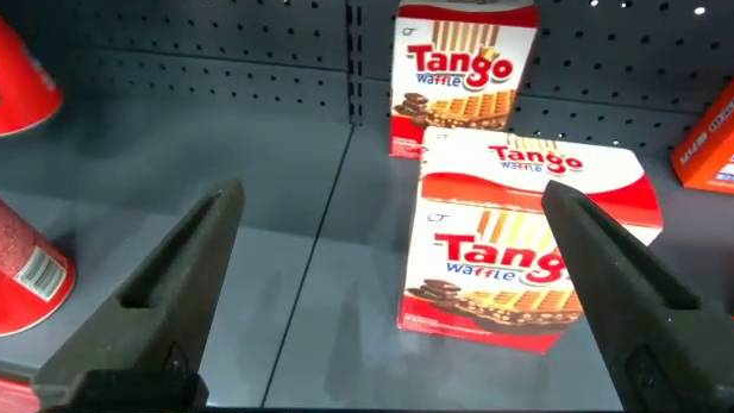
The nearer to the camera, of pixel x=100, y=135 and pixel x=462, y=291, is pixel x=462, y=291.
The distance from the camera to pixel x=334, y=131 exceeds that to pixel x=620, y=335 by 0.31 m.
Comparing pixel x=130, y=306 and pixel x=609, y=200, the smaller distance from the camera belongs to pixel x=130, y=306.
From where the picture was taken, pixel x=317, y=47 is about 0.35 m away.
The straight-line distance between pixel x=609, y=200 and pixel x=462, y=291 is 0.08 m.
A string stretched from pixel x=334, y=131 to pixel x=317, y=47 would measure 0.08 m.
